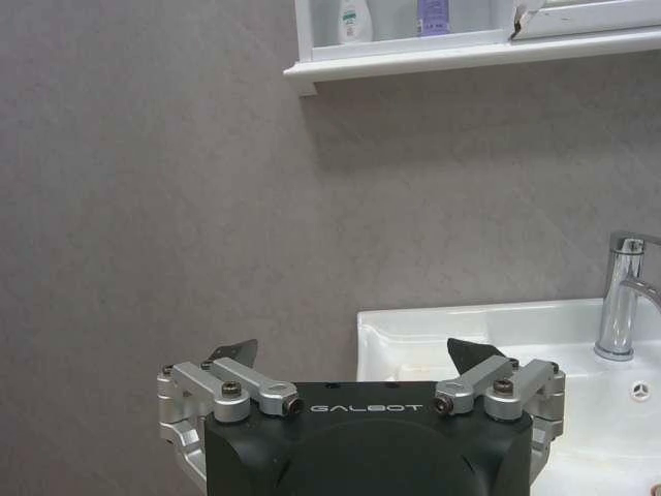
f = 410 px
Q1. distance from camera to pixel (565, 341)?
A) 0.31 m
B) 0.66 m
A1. B) 0.66 m

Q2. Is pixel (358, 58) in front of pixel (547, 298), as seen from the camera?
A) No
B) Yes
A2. B) Yes

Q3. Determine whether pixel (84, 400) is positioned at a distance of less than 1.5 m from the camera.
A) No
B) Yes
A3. B) Yes

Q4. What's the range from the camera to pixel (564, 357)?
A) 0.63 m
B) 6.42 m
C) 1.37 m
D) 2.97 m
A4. A) 0.63 m

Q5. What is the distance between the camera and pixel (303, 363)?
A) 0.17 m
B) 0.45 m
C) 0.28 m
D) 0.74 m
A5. D) 0.74 m

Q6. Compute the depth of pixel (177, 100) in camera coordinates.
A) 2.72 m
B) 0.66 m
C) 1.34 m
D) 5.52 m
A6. B) 0.66 m

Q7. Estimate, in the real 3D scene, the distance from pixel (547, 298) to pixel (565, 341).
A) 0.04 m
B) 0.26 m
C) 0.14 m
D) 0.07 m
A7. D) 0.07 m

